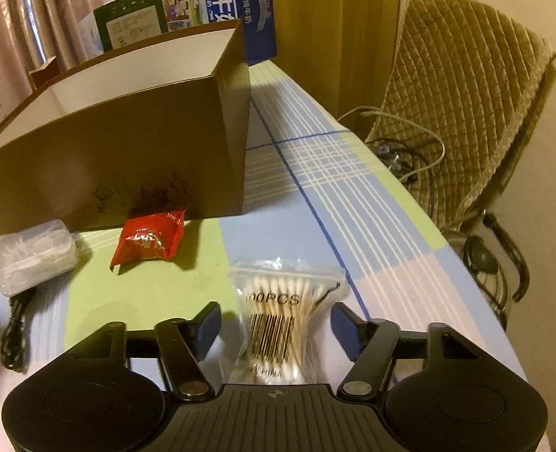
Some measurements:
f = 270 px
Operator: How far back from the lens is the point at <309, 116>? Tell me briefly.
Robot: Looks like 32.4 centimetres.
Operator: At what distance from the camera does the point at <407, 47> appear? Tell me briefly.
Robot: The depth is 56.9 centimetres.
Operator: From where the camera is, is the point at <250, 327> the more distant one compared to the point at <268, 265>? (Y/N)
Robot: N.
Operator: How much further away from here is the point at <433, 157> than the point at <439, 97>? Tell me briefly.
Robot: 8.8 centimetres farther.
